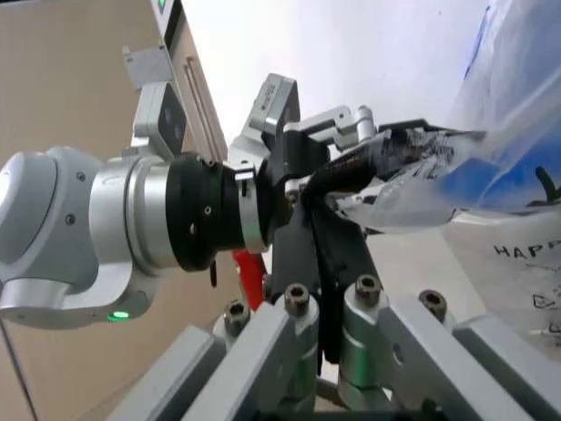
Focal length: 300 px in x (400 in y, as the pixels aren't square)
What distance separates the point at [76, 259] from the camera (millimetres)?
about 208 mm
Out of the point at [15, 332] and the point at [157, 222], which one is the farther away?
the point at [15, 332]
Does the camera see the point at [82, 362] from a shorter distance than the point at [80, 318]? Write 1 for yes and 0 for no.
0
Tell me which of the point at [227, 115] and the point at [72, 279] sits nearer to the lens.
the point at [72, 279]
How far is the point at [227, 115] located from the point at [82, 362] (millimetres)?
about 1549 mm
what is distance between the point at [15, 332] and the point at [72, 279]
In millimetres, please.
about 1911 mm
